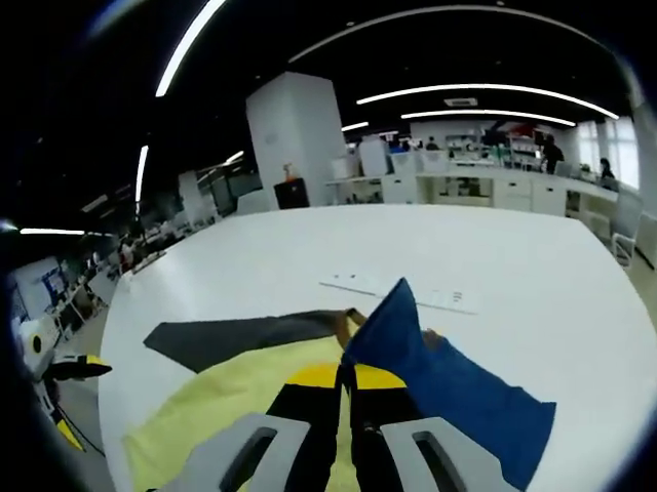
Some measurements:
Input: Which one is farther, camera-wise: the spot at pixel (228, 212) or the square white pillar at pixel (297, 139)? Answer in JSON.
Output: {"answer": "spot at pixel (228, 212)"}
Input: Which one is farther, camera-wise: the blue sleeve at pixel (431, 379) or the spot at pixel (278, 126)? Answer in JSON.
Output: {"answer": "spot at pixel (278, 126)"}
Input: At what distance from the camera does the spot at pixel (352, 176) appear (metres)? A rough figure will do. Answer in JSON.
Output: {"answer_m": 2.44}
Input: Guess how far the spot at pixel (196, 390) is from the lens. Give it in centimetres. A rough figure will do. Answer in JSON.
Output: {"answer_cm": 21}
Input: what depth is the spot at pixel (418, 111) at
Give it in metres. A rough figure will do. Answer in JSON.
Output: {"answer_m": 4.99}
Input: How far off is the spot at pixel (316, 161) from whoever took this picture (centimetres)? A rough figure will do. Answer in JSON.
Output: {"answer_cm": 267}
